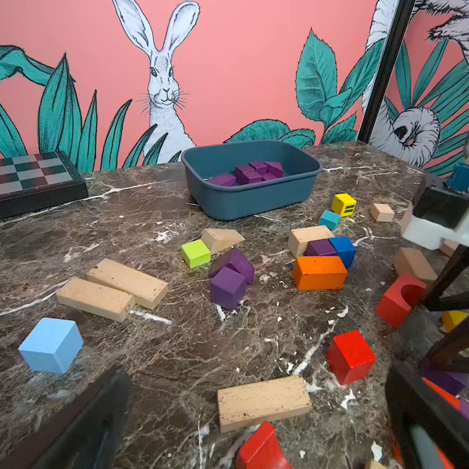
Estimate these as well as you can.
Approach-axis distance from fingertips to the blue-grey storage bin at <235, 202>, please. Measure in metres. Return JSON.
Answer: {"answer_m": 0.318}
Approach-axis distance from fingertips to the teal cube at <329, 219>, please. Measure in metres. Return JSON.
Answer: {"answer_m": 0.337}
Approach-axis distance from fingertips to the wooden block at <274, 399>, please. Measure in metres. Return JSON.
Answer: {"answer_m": 0.069}
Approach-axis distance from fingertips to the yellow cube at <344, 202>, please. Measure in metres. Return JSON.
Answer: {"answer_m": 0.368}
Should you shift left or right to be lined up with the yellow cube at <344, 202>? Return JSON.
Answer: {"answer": "right"}
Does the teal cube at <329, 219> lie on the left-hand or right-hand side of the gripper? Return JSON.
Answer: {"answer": "right"}
